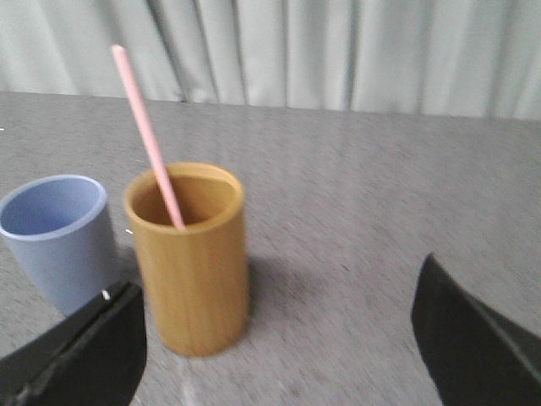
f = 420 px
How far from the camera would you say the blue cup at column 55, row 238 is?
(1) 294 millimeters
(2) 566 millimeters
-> 1
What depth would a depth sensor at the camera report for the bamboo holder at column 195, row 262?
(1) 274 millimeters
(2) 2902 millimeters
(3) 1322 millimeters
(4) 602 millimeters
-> 1
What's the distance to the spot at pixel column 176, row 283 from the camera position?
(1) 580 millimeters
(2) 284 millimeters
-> 2
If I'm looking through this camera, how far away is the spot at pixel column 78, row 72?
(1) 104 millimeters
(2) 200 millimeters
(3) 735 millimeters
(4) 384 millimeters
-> 3
